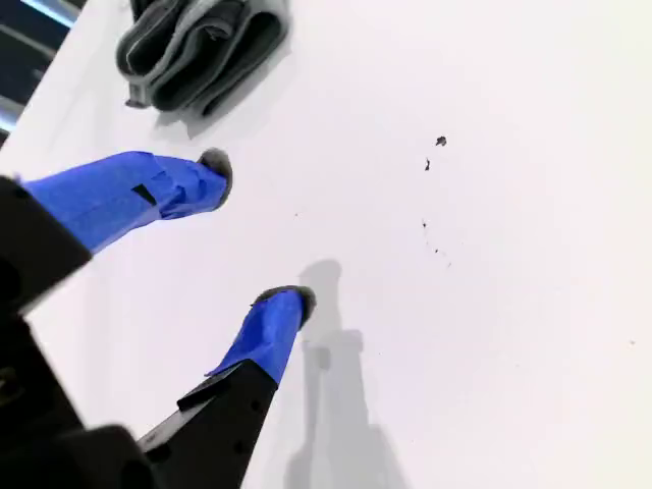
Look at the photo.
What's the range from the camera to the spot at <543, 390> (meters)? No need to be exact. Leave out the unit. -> 0.12
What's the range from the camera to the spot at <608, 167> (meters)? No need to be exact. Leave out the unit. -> 0.12
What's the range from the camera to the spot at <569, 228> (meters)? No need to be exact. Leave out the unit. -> 0.13
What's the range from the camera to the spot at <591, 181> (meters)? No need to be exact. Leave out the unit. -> 0.13
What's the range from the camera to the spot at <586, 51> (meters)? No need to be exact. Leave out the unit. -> 0.14
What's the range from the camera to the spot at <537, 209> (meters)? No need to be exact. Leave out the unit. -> 0.13
